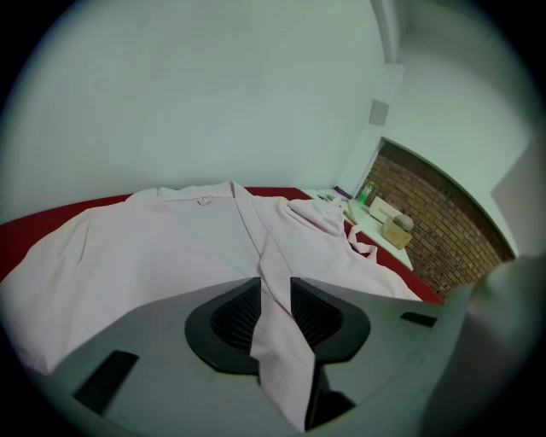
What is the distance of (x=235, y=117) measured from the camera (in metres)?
0.251

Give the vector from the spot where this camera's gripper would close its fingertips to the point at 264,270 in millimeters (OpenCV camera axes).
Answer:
(-23, 18, 54)

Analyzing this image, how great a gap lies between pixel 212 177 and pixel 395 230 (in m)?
0.718

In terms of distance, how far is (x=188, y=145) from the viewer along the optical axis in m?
0.221

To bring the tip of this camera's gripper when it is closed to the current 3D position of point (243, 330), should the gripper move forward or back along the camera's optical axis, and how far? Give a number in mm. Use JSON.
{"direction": "back", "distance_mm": 40}

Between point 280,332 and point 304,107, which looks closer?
point 280,332

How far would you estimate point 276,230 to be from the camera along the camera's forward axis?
0.825 feet

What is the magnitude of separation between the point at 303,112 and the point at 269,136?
17.1 centimetres

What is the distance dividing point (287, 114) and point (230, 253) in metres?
0.418

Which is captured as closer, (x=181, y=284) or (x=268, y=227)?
(x=181, y=284)

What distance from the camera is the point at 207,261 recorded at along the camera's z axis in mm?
139

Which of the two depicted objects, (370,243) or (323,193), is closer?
(370,243)

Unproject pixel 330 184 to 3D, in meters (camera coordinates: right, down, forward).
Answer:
(0.443, -0.256, 0.975)

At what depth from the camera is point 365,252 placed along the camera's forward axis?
0.307 m

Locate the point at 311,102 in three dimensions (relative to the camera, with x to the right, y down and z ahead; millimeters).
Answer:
(131, -411, 368)

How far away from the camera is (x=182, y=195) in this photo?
231 millimetres

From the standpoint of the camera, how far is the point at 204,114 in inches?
8.06

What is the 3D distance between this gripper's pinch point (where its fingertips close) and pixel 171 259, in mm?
124

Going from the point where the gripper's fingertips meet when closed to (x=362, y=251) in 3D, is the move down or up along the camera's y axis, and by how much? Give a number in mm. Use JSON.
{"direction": "down", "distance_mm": 41}

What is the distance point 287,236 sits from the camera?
247 millimetres

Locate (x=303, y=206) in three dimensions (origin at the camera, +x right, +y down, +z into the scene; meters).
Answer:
(0.081, -0.028, 0.367)

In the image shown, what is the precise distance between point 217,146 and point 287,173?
0.313 meters

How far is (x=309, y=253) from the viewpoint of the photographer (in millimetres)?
224

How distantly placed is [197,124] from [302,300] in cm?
33.2

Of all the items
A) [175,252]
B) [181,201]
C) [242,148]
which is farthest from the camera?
[242,148]

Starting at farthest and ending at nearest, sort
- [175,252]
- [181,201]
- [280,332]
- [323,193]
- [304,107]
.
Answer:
[323,193] > [304,107] > [181,201] > [175,252] > [280,332]

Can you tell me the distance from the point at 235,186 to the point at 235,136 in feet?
0.419
